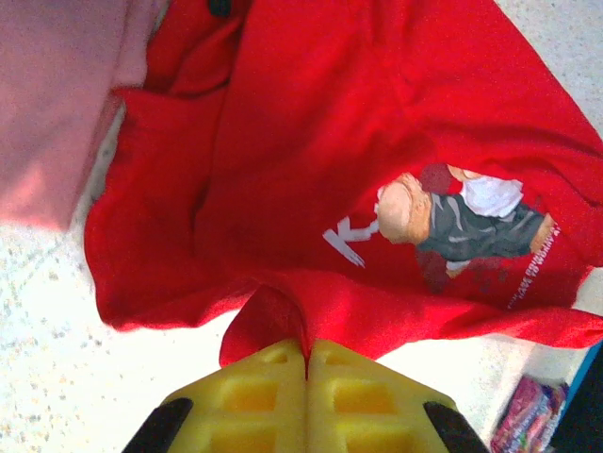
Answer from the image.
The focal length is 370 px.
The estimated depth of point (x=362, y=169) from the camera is 10.4 inches.
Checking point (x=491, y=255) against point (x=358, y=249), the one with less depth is point (x=358, y=249).
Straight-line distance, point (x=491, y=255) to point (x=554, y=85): 7.0 inches.
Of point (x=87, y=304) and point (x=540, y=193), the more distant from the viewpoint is point (x=540, y=193).
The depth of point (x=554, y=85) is 13.5 inches.
